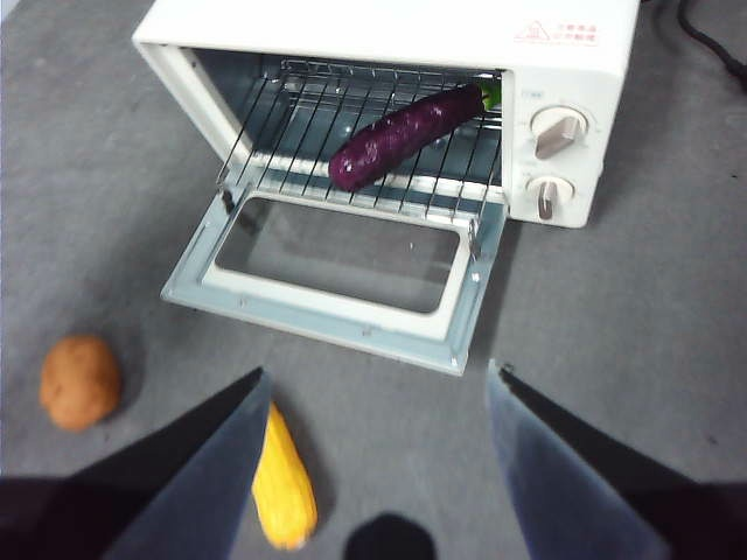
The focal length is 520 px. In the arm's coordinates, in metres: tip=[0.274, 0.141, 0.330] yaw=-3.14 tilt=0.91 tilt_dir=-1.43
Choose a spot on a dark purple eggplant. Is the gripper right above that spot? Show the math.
Dark purple eggplant: pixel (405, 135)
Spot straight below the gripper: (445, 518)
Gap right in the image: about -0.013 m
Gap up in the image: about 0.270 m
Image right, in the arm's axes = (cos(yaw), sin(yaw)) = (cos(-3.14), sin(-3.14)) = (-1.000, -0.002)
Image up, in the arm's axes = (-sin(yaw), cos(yaw)) = (0.002, -1.000)
Move = gap right * image right + gap up * image up = -0.013 * (-1.000, -0.002) + 0.270 * (0.002, -1.000) = (0.014, -0.270) m
Goal = tip + move = (0.274, 0.141) + (0.014, -0.270) = (0.288, -0.129) m
Length of the move = sqrt(0.014^2 + (-0.270)^2) = 0.270 m
Lined up (within 0.02 m)? 0.270 >= 0.02, so no
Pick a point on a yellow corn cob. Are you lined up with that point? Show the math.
Yellow corn cob: pixel (285, 490)
Spot straight below the gripper: (445, 518)
Gap right in the image: about -0.118 m
Gap up in the image: about 0.016 m
Image right, in the arm's axes = (cos(yaw), sin(yaw)) = (cos(-3.14), sin(-3.14)) = (-1.000, -0.002)
Image up, in the arm's axes = (-sin(yaw), cos(yaw)) = (0.002, -1.000)
Move = gap right * image right + gap up * image up = -0.118 * (-1.000, -0.002) + 0.016 * (0.002, -1.000) = (0.118, -0.016) m
Goal = tip + move = (0.274, 0.141) + (0.118, -0.016) = (0.392, 0.125) m
Length of the move = sqrt(0.118^2 + (-0.016)^2) = 0.119 m
Lined up (within 0.02 m)? 0.119 >= 0.02, so no
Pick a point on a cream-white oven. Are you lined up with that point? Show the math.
Cream-white oven: pixel (410, 26)
Spot straight below the gripper: (445, 518)
Gap right in the image: about 0.001 m
Gap up in the image: about 0.276 m
Image right, in the arm's axes = (cos(yaw), sin(yaw)) = (cos(-3.14), sin(-3.14)) = (-1.000, -0.002)
Image up, in the arm's axes = (-sin(yaw), cos(yaw)) = (0.002, -1.000)
Move = gap right * image right + gap up * image up = 0.001 * (-1.000, -0.002) + 0.276 * (0.002, -1.000) = (0.000, -0.276) m
Goal = tip + move = (0.274, 0.141) + (0.000, -0.276) = (0.274, -0.135) m
Length of the move = sqrt(0.000^2 + (-0.276)^2) = 0.276 m
Lined up (within 0.02 m)? 0.276 >= 0.02, so no
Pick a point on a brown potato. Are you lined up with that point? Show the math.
Brown potato: pixel (79, 383)
Spot straight below the gripper: (445, 518)
Gap right in the image: about -0.308 m
Gap up in the image: about 0.103 m
Image right, in the arm's axes = (cos(yaw), sin(yaw)) = (cos(-3.14), sin(-3.14)) = (-1.000, -0.002)
Image up, in the arm's axes = (-sin(yaw), cos(yaw)) = (0.002, -1.000)
Move = gap right * image right + gap up * image up = -0.308 * (-1.000, -0.002) + 0.103 * (0.002, -1.000) = (0.308, -0.102) m
Goal = tip + move = (0.274, 0.141) + (0.308, -0.102) = (0.582, 0.039) m
Length of the move = sqrt(0.308^2 + (-0.102)^2) = 0.324 m
Lined up (within 0.02 m)? 0.324 >= 0.02, so no
